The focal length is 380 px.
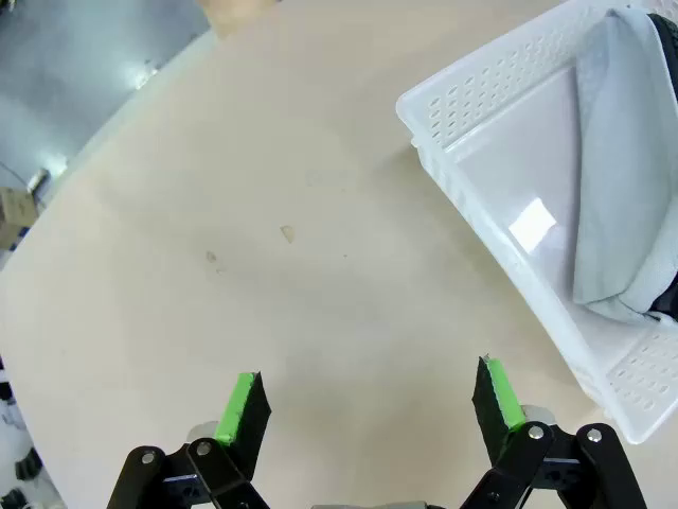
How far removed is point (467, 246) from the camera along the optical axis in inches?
9.41

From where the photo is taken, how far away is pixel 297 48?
273mm

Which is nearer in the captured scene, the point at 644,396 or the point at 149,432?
the point at 644,396

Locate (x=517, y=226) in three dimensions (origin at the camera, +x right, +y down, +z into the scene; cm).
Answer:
(11.2, -3.1, 23.2)

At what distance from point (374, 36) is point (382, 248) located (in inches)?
6.75

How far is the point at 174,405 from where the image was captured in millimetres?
263

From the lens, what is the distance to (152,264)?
277 mm

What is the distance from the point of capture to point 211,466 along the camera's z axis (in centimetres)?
8.6

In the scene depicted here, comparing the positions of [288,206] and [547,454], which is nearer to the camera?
[547,454]

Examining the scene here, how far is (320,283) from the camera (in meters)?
0.253

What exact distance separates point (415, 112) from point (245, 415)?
159mm

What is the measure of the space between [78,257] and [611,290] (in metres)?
0.425

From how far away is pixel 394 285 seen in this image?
0.803 feet

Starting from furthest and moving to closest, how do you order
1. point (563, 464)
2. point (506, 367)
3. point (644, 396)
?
point (506, 367) → point (644, 396) → point (563, 464)

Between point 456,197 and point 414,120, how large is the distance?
5.4cm

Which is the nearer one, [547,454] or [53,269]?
[547,454]

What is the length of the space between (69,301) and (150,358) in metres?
0.113

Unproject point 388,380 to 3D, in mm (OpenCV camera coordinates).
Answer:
(27, 69, 240)

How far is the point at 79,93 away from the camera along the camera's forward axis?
3.618ft

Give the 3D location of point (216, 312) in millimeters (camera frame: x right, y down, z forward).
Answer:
(-94, 28, 264)

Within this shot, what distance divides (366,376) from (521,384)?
0.104m

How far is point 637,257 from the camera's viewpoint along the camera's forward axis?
196mm

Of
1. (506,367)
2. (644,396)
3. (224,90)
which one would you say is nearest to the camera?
(644,396)
